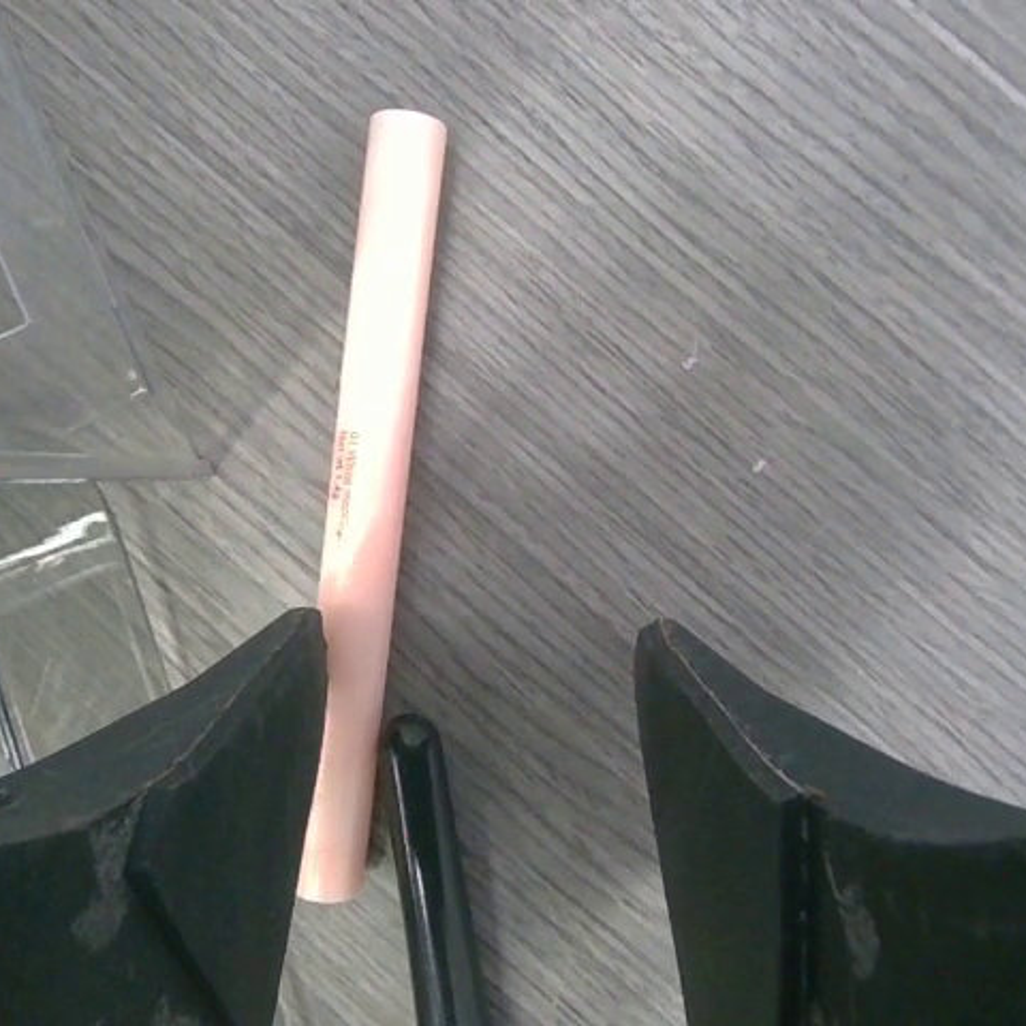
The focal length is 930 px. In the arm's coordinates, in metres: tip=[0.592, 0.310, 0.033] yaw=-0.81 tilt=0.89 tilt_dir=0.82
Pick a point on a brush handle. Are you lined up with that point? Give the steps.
Brush handle: pixel (402, 176)
Where the gripper would land if lowered straight down: (482, 629)
Gap right in the image ≈ -0.012 m
Gap up in the image ≈ 0.073 m
Image right, in the arm's axes = (cos(yaw), sin(yaw)) = (cos(-0.81), sin(-0.81)) = (0.689, -0.724)
Image up, in the arm's axes = (-sin(yaw), cos(yaw)) = (0.724, 0.689)
Move = gap right × image right + gap up × image up = -0.012 × (0.689, -0.724) + 0.073 × (0.724, 0.689) = (0.045, 0.059) m
New position = tip + move = (0.592, 0.310) + (0.045, 0.059) = (0.637, 0.369) m
Distance to move = √(0.045² + 0.059²) = 0.074 m
Lined up (within 0.02 m)? 0.074 ≥ 0.02, so no
